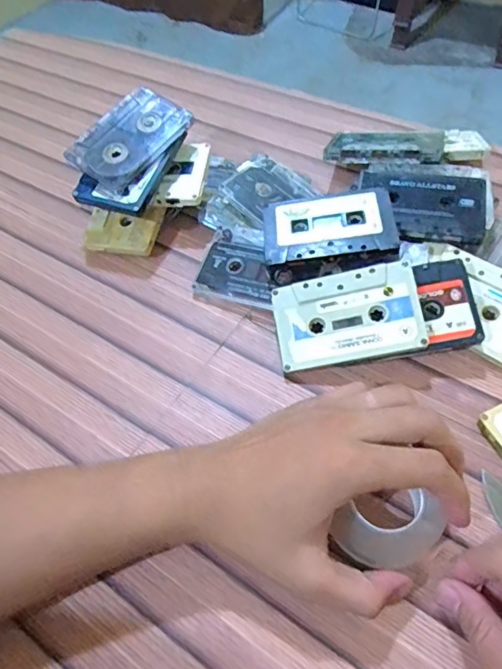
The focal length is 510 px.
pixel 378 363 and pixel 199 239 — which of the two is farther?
pixel 199 239

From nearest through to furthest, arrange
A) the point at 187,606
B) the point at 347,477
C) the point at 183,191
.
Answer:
the point at 347,477 → the point at 187,606 → the point at 183,191

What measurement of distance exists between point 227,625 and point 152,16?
2685mm

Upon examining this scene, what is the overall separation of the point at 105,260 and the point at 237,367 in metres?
0.168

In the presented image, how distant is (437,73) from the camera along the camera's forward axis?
6.547ft

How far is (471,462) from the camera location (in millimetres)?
317

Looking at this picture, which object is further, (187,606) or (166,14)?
(166,14)

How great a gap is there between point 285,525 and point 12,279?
1.076 feet

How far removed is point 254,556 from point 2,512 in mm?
130

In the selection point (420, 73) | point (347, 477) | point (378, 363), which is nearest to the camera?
point (347, 477)

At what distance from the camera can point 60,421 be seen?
35.7 centimetres

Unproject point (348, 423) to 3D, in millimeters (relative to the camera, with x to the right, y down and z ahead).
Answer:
(51, 47, 266)

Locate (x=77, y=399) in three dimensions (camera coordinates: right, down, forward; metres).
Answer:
(-0.124, 0.047, 0.366)

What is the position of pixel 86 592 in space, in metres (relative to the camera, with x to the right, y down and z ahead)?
(-0.093, 0.146, 0.288)

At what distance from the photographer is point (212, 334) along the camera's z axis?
1.283ft

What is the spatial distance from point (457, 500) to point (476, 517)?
0.047 meters

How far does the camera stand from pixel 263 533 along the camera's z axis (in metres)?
0.258

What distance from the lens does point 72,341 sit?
0.394 metres

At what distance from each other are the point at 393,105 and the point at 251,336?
187.9 centimetres

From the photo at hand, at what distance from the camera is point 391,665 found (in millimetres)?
259

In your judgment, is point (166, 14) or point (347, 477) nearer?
point (347, 477)

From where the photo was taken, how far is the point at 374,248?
376mm

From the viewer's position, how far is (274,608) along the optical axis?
0.914 feet
